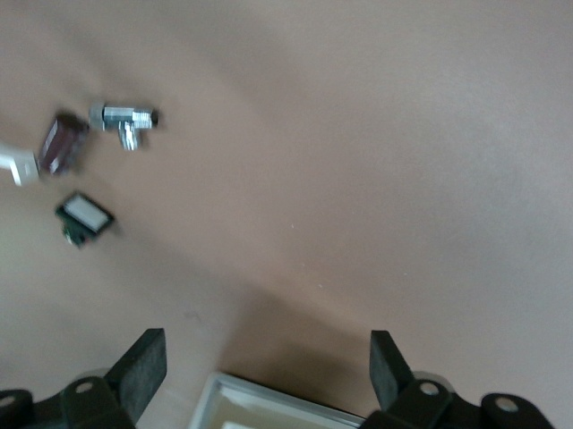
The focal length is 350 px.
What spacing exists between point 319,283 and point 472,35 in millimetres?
277

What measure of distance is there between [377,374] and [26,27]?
384 mm

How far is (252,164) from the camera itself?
0.336 m

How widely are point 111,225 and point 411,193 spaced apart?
0.331 metres

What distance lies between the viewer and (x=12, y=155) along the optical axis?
0.355 m

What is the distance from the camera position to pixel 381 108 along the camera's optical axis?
29.4 cm

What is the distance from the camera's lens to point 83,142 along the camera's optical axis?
338mm

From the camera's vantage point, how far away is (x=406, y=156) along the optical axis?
1.022 ft

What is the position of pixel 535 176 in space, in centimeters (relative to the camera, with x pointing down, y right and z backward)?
(-3.7, 21.8, -30.4)

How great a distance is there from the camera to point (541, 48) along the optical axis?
25.6 cm

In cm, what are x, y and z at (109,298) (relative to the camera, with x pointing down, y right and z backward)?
(10.9, -24.3, -46.5)

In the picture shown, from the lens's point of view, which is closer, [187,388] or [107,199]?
[107,199]

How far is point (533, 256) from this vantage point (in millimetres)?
345

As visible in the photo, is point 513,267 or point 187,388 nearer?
point 513,267

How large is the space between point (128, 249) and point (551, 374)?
540 millimetres

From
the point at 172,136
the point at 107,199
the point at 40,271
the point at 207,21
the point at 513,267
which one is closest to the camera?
the point at 207,21

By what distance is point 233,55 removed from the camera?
28.8 cm
